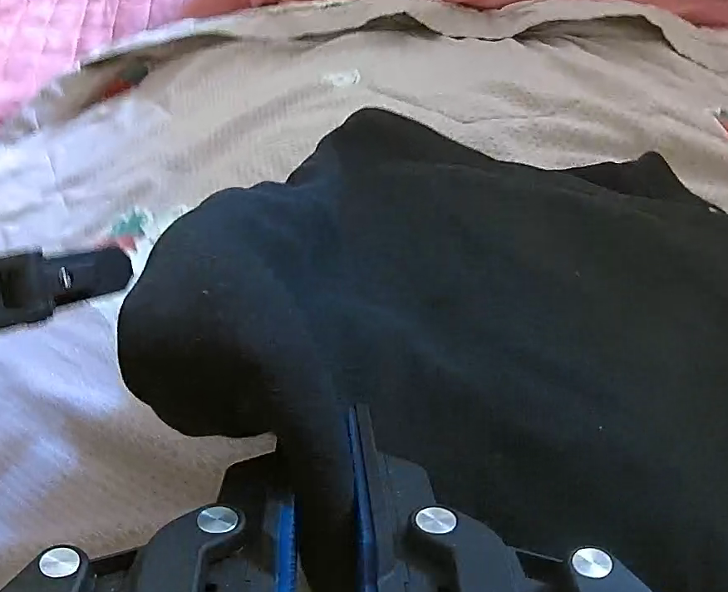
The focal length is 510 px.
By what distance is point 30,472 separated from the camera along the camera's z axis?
0.537 feet

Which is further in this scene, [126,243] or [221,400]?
[126,243]

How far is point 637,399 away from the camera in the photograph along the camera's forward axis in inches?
5.25

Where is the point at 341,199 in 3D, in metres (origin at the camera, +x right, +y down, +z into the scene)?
(-0.009, -0.040, 0.209)

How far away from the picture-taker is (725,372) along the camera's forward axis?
0.137 m

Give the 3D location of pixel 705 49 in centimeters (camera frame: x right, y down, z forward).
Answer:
(30.4, -21.3, 33.4)

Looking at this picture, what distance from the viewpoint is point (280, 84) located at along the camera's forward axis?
0.398 m

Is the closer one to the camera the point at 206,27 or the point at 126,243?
the point at 126,243

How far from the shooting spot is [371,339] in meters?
0.153

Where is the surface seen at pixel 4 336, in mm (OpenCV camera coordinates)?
(-200, 23, 234)

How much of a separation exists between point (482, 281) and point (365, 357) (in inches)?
1.99

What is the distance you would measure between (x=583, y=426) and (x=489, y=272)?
0.213ft

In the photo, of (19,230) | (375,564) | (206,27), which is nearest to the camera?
(375,564)

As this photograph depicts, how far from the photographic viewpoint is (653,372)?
140mm

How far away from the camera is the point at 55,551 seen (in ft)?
0.200

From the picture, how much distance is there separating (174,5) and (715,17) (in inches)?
25.57

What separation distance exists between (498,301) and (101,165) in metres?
0.335

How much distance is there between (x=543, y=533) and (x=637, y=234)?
12.5 centimetres

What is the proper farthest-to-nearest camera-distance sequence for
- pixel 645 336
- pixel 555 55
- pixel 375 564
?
pixel 555 55, pixel 645 336, pixel 375 564

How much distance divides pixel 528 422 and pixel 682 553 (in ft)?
0.188

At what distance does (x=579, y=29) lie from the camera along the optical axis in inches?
14.92

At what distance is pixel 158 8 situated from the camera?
56.0 cm

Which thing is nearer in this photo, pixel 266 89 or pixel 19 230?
pixel 19 230
